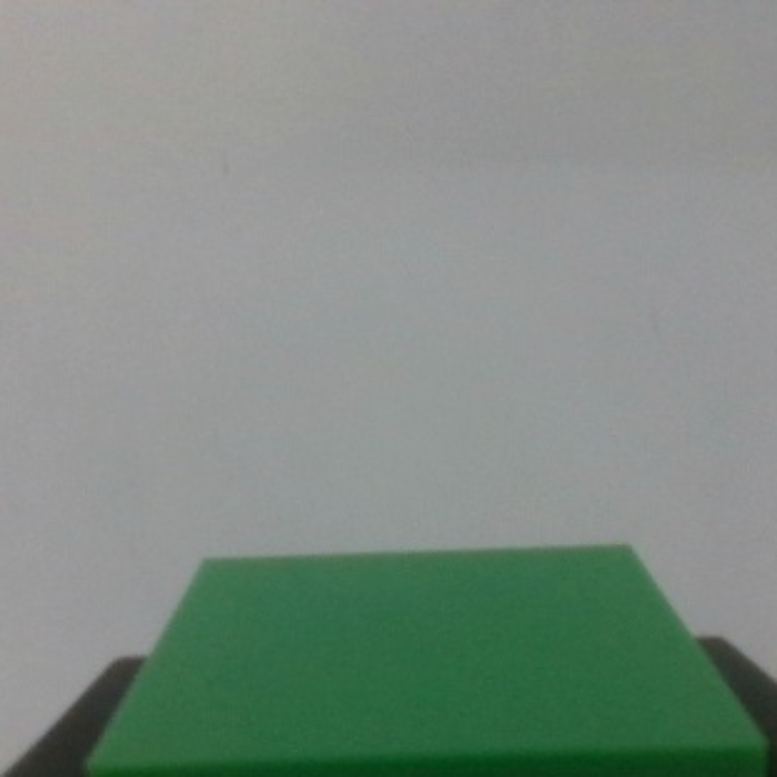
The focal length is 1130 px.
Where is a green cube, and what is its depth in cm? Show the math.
Location: (438, 725)
Edge pixels: (111, 723), (750, 723)
Apparent size = 750 − 111 = 639 px
Physical size ≈ 5.5 cm
Distance = focal length × physical size ÷ apparent size = 1130 × 5.5 ÷ 639 = 9.7 cm
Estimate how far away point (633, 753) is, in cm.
9.0
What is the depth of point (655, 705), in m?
0.10
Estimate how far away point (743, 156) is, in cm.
26.7
